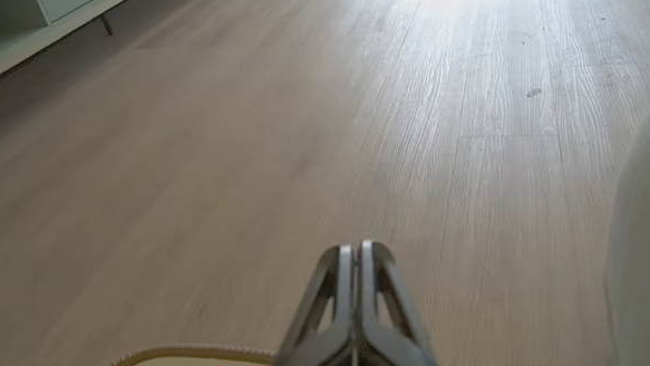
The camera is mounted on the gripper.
the spot at pixel 510,42 observed depth (cm): 133.0
the spot at pixel 380,179 depth value (cm): 96.9
the spot at pixel 552,166 or the spot at pixel 466,297 in front: spot at pixel 466,297
Distance (the spot at pixel 357,217, the spot at pixel 314,200) (cm): 9.4
the spot at pixel 510,42 → the spot at pixel 466,297 length (cm): 82.9
viewer distance to the spot at pixel 314,200 (cm): 95.4
est. distance the spot at pixel 126,219 to the spot at pixel 552,166 (cm): 75.0
